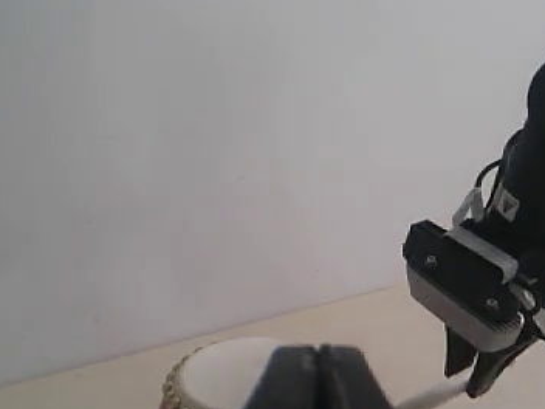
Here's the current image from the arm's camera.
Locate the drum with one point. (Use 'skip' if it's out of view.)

(203,403)

